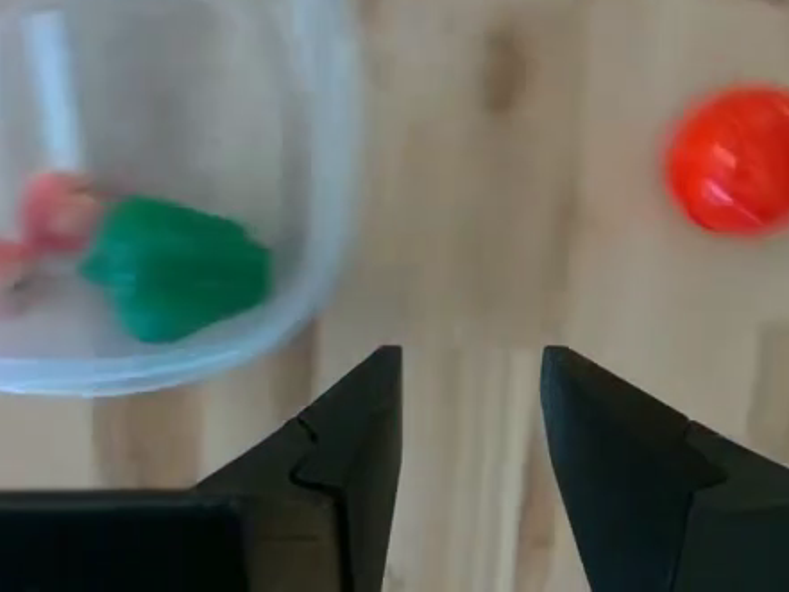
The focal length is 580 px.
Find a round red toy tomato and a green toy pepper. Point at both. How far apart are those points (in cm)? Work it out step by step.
Round red toy tomato: at (752, 160), depth ≈ 19.5 cm
Green toy pepper: at (176, 269), depth ≈ 19.1 cm
Gap in the image plane ≈ 19.7 cm
Depth gap = 19.5 - 19.1 = 0.4 cm
Total distance = sqrt(gap in the image plane^2 + depth gap^2) = sqrt(19.7^2 + 0.4^2) = 19.7 cm
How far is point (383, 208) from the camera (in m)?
0.222
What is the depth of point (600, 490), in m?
0.080
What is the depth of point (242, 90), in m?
0.214
